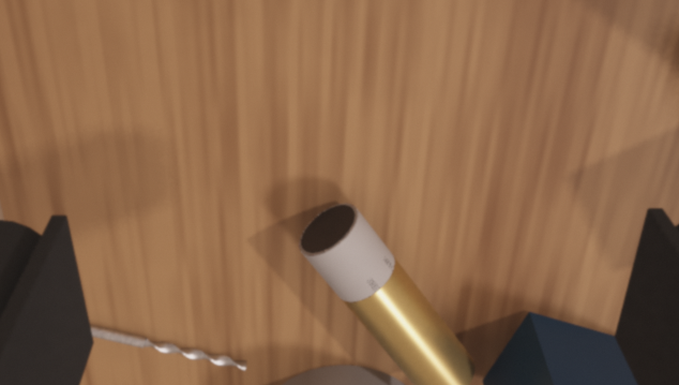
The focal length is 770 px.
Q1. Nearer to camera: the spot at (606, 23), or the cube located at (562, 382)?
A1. The spot at (606, 23).

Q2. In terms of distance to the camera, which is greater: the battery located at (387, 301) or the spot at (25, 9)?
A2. The battery located at (387, 301).

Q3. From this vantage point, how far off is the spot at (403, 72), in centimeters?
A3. Approximately 18.6 cm.

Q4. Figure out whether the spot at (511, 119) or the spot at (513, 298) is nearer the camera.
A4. The spot at (511, 119).

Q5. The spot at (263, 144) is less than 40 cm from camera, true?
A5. Yes.

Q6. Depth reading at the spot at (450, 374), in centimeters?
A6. Approximately 21.9 cm.

